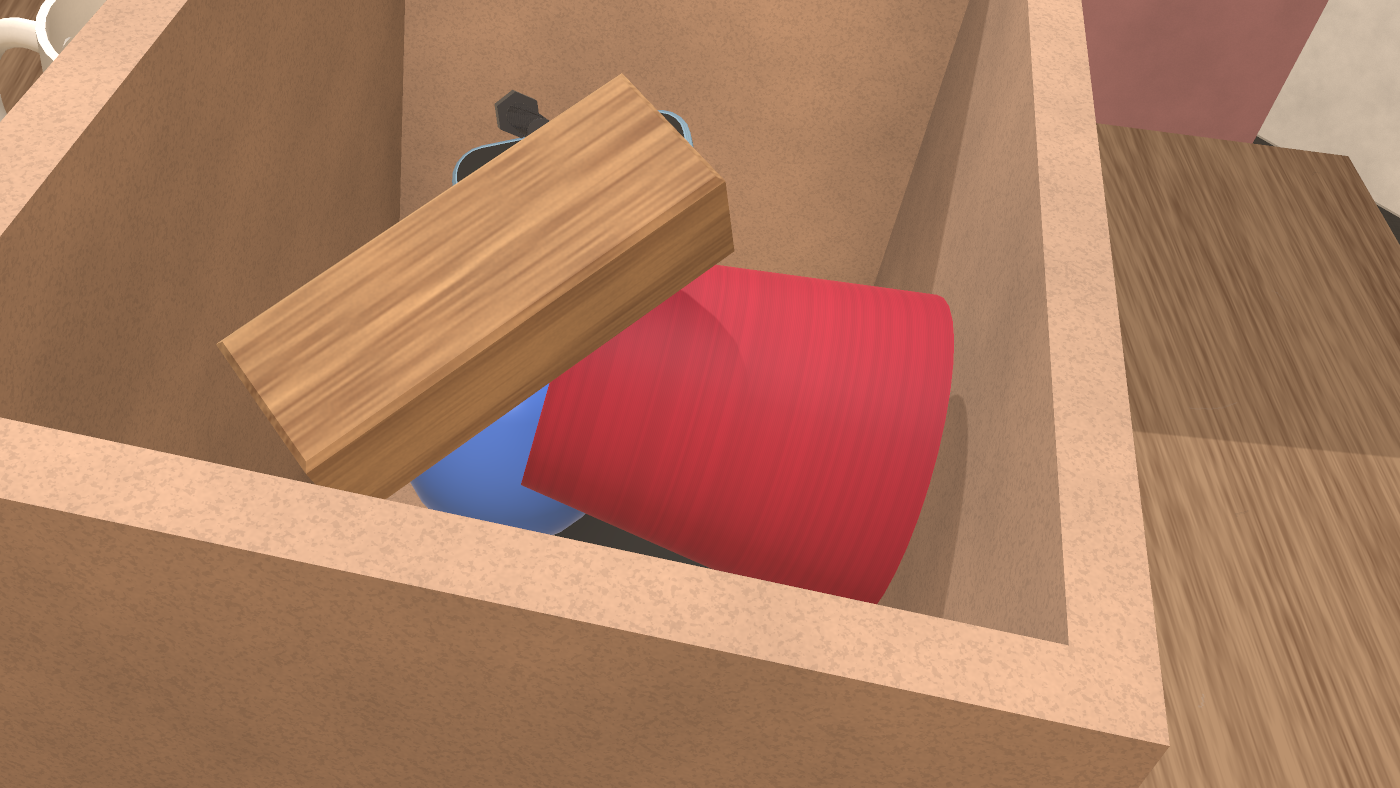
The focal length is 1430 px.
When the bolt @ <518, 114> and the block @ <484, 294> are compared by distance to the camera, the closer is the block.
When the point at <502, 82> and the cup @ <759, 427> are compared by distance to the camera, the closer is the cup @ <759, 427>.
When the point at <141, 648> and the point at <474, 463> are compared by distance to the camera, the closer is the point at <141, 648>.
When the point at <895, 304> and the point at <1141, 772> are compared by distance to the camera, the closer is the point at <1141, 772>.
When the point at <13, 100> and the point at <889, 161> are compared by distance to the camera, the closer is the point at <889, 161>.
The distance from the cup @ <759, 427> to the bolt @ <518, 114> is 165 mm.
